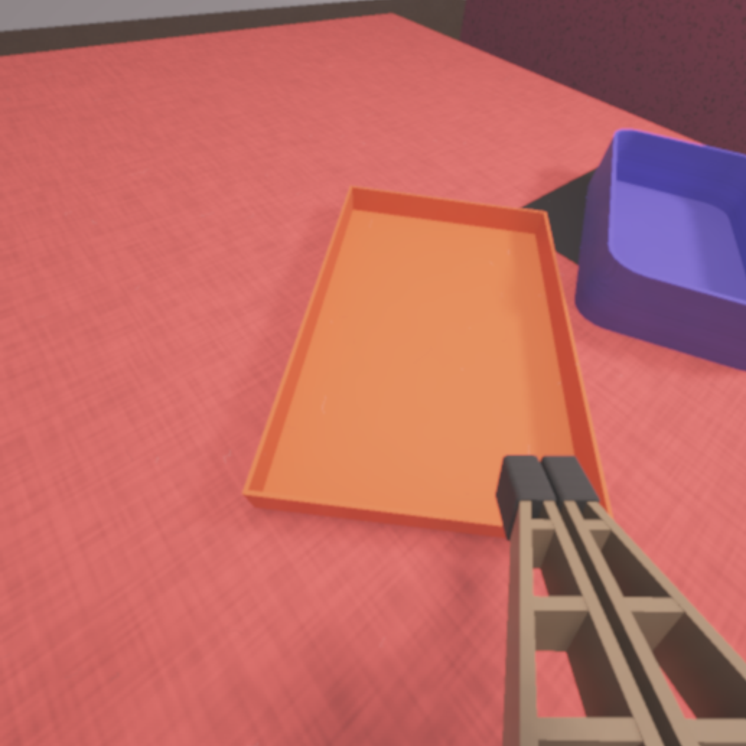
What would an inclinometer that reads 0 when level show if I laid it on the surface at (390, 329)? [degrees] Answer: ~0 deg
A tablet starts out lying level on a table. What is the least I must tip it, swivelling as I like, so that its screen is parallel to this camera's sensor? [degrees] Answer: ~36 deg
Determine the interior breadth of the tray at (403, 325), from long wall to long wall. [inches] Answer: ~6 inches
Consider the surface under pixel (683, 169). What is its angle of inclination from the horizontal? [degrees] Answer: ~90 deg
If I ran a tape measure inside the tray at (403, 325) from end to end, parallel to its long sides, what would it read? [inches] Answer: ~10 inches
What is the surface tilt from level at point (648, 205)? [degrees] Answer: ~0 deg
